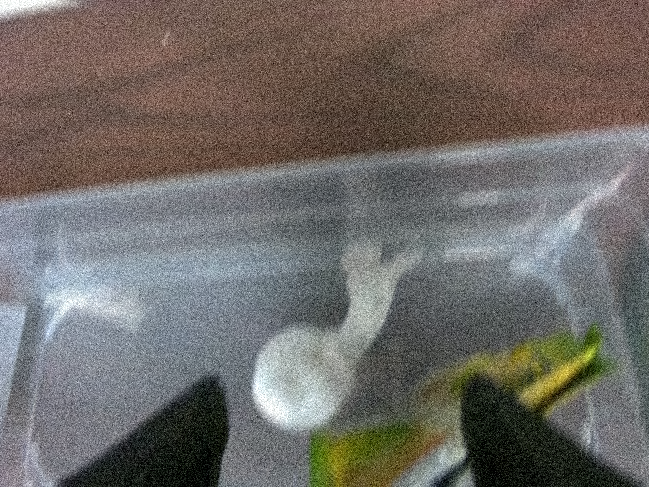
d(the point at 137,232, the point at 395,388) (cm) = 15.1
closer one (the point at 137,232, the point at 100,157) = point at 137,232
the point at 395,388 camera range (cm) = 21.4
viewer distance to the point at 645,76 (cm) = 24.1
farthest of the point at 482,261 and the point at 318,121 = point at 318,121
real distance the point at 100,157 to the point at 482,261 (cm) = 24.9
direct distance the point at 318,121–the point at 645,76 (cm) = 19.0
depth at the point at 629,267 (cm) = 20.6
